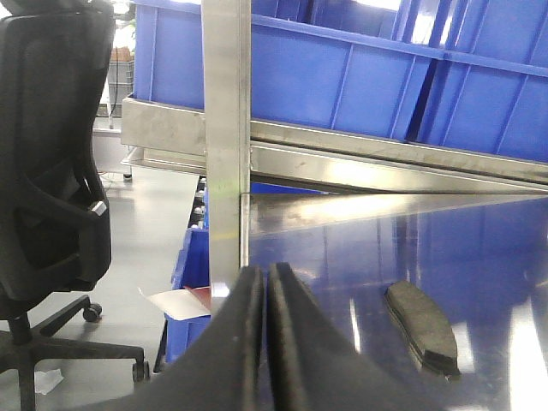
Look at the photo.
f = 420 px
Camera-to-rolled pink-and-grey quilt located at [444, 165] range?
The camera can't see the rolled pink-and-grey quilt from here.

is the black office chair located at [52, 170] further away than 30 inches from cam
Yes

